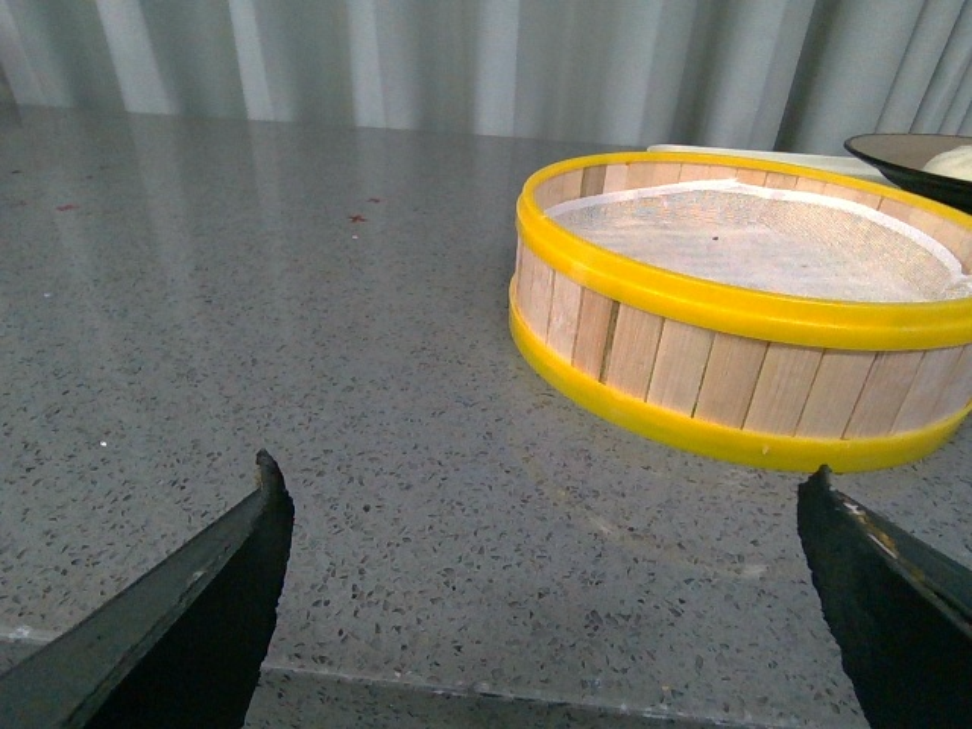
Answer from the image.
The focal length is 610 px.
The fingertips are 73 mm off the table.
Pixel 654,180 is 53 mm above the table.
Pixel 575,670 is 0 mm above the table.
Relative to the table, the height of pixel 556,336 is 25 mm.
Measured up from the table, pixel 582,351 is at 26 mm.
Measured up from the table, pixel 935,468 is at 0 mm.
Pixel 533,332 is 19 mm above the table.
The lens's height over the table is 144 mm.
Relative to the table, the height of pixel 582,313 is 42 mm.
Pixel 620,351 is 33 mm above the table.
